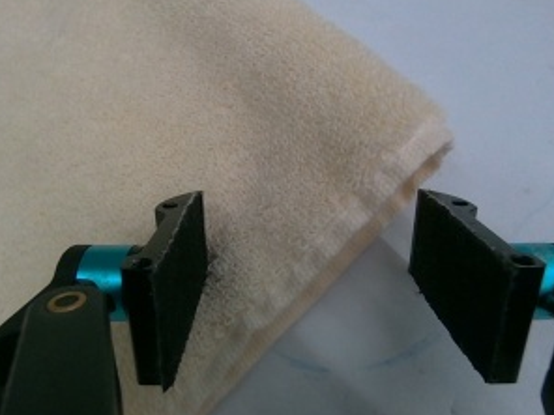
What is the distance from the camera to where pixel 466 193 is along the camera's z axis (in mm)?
115

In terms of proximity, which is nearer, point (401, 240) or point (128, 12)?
point (401, 240)

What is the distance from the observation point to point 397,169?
3.69 inches

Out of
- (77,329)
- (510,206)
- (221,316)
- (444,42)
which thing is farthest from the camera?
(444,42)

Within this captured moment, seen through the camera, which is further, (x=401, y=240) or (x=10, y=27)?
(x=10, y=27)

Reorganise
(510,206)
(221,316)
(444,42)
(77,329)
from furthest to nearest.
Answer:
(444,42) > (510,206) > (221,316) > (77,329)

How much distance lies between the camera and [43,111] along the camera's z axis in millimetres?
121

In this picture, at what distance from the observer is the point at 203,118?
4.29 inches

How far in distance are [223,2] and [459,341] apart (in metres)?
0.106

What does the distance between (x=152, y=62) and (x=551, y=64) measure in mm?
125

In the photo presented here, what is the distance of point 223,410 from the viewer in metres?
0.086

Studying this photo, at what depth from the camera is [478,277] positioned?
0.070m

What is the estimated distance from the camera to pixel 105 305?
6.3cm

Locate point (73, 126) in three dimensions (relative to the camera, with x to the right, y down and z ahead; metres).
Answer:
(-0.058, -0.023, 0.114)

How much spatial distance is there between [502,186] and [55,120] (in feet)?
0.426

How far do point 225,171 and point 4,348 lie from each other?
2.32 inches

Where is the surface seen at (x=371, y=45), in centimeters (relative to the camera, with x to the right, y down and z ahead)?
(3.2, -5.4, 13.7)

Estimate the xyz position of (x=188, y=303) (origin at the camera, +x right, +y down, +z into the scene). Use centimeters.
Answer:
(-1.8, 1.9, 8.0)

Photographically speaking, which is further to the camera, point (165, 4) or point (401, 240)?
point (165, 4)

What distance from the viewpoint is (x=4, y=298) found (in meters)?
0.107

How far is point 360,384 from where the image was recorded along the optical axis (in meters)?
0.098

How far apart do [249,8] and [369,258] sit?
0.077 m

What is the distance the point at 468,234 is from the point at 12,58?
0.152m
